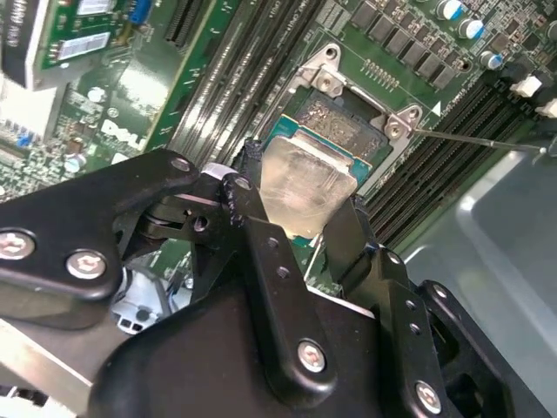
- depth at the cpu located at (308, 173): 14.3 cm
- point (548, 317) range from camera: 14.4 cm
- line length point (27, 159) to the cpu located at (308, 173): 17.2 cm
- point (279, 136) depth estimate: 13.7 cm
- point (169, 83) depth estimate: 17.9 cm
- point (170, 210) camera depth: 10.0 cm
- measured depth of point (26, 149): 19.9 cm
